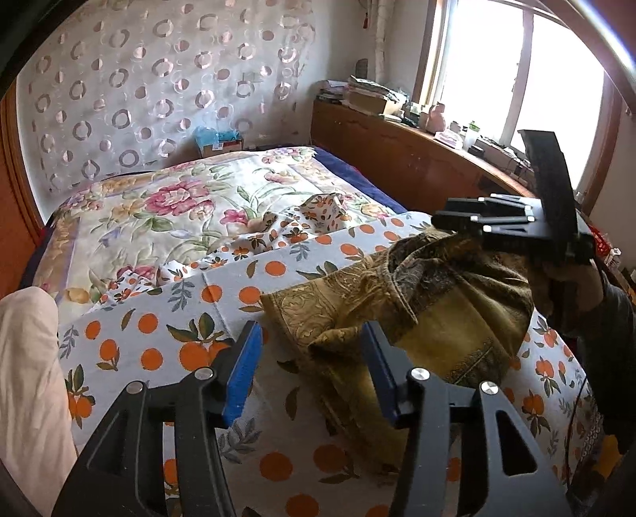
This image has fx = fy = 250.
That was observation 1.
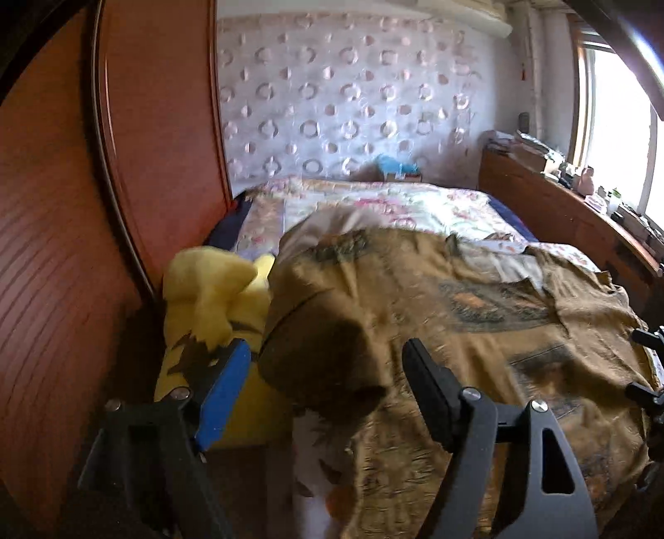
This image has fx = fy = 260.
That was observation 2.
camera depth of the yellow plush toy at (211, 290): 357 mm
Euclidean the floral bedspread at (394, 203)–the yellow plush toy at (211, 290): 1003 mm
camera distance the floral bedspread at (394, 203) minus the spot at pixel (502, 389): 973 mm
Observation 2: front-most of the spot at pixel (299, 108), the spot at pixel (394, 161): The spot at pixel (299, 108)
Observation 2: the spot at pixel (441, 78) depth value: 1399 mm
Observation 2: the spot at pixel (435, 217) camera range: 1045 mm
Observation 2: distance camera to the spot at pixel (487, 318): 239 mm
